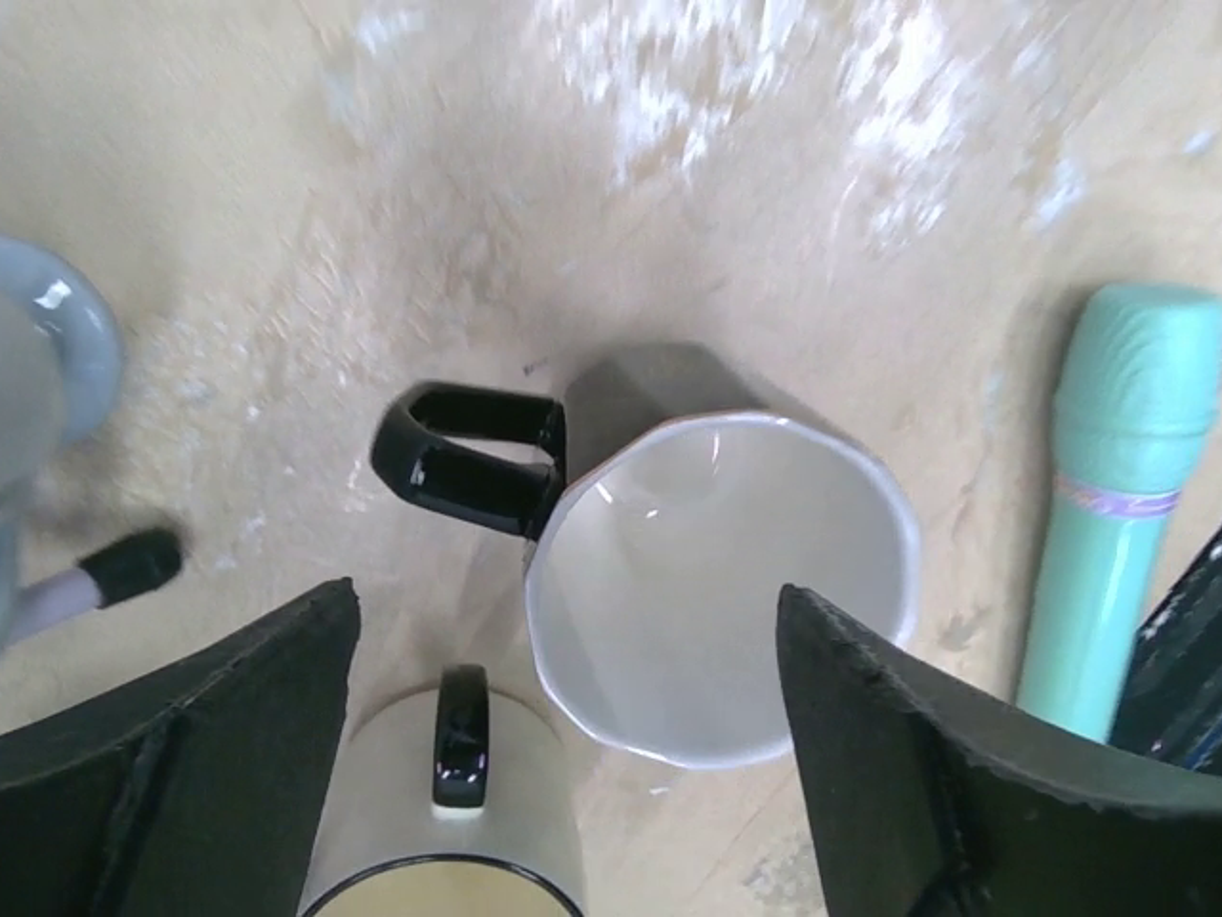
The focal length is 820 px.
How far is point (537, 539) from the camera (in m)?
0.167
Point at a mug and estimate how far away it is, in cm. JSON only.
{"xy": [701, 497], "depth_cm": 28.2}
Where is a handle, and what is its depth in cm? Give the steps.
Location: (464, 692)
Edges: (460, 665), (460, 814)
Span in pixels = 814 - 665 = 149 px
Actual span ~ 4.1 cm
Depth = focal length * actual span / span in pixels = 820 * 4.1 / 149 = 22.6 cm
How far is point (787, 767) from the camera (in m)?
0.330
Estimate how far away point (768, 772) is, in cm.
33.0
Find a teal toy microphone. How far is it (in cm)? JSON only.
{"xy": [1140, 383], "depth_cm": 24.4}
